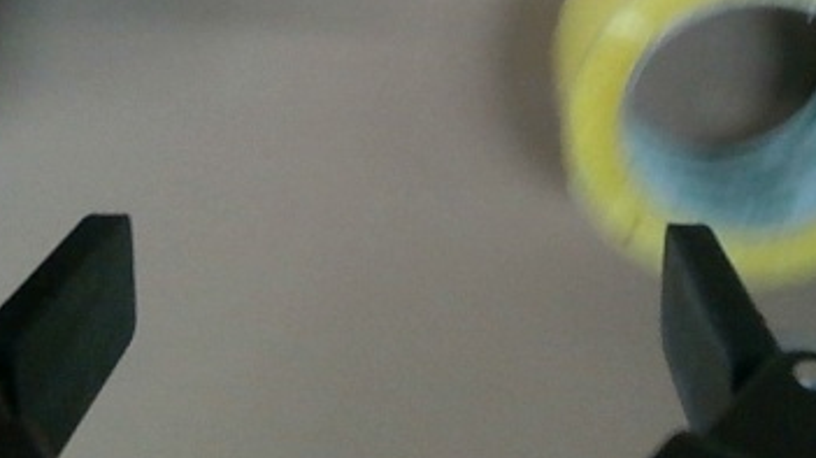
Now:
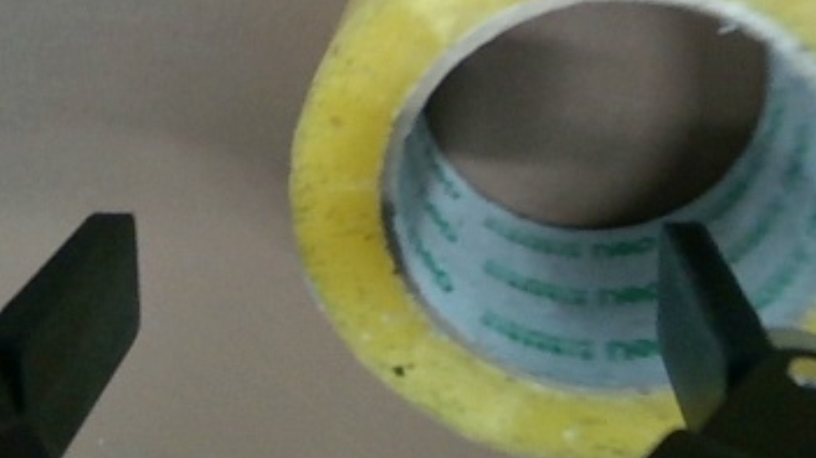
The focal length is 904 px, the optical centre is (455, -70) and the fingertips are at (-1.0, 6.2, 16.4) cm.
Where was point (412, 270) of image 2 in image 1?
[636, 192]
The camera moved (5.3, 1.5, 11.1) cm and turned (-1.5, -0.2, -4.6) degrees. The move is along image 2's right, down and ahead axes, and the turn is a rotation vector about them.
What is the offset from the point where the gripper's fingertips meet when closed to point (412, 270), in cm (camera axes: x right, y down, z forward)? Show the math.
Same point in image 1: (636, 192)
Lens distortion: small
Corrected for the turn = (636, 192) rotated by (1.5, 0.2, 4.6) degrees = (617, 180)
Shift in x = 617 − 412 = 205 px
Pixels from centre = 617 − 455 = 162 px
Depth = (focal length × move right − pixels from centre × move ahead) / shift = (904 × 5.3 − 162 × 11.1) / 205 = (4791.2 − 1798.2) / 205 = 2993 / 205 = 14.6 cm
Right of the camera = (x − centre x) × depth / focal length = (412 − 455) × 14.6 / 904 = -0.7 cm
Down from the camera = (y − centre y) × depth / focal length = (270 − (-70)) × 14.6 / 904 = 5.5 cm
From the fingertips = (right, down, depth) − fingertips = (-0.7, 5.5, 14.6) − (-1.0, 6.2, 16.4) = (0.3, -0.7, -1.8) cm
Between the fingers? yes
